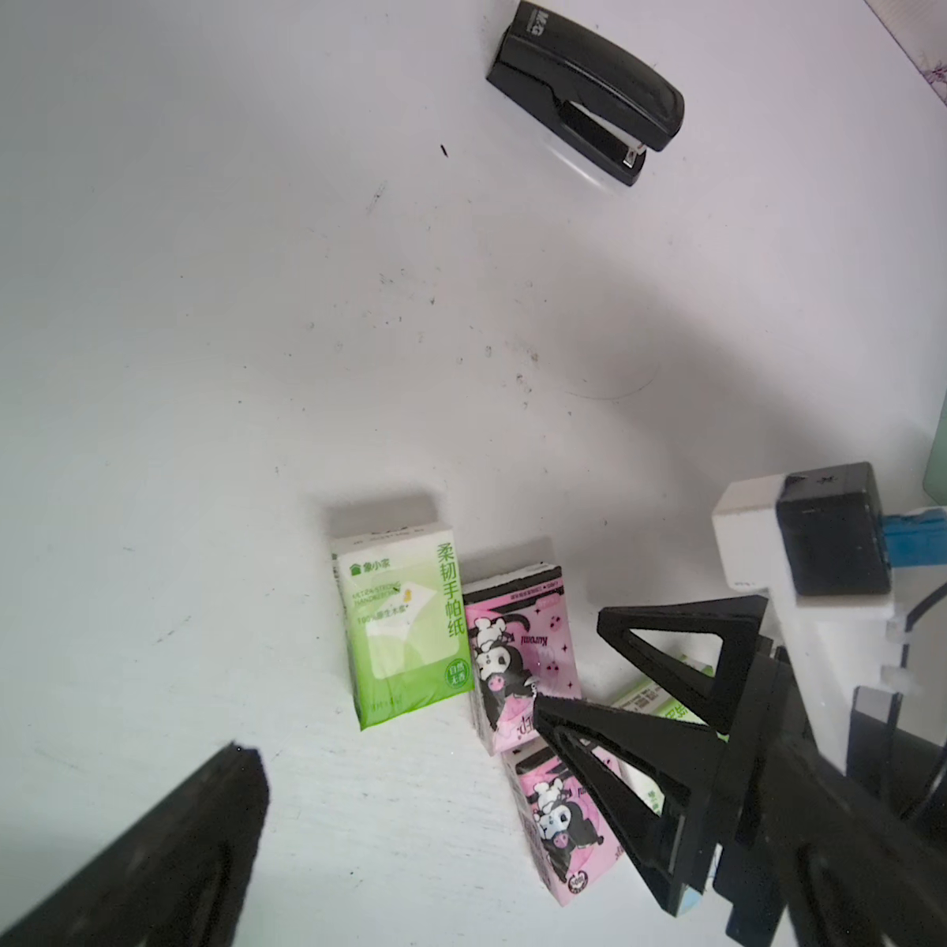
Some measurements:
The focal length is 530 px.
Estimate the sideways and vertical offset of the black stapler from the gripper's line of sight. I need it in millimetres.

right by 28 millimetres / up by 133 millimetres

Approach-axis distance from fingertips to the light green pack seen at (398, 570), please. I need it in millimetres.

roughly 125 millimetres

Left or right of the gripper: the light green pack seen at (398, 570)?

left

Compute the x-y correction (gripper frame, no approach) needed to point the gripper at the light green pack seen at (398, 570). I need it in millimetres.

left by 52 millimetres / down by 54 millimetres

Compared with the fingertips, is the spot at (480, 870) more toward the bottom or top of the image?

bottom

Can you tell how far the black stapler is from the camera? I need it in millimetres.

roughly 274 millimetres

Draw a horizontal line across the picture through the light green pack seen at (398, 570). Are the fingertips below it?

yes

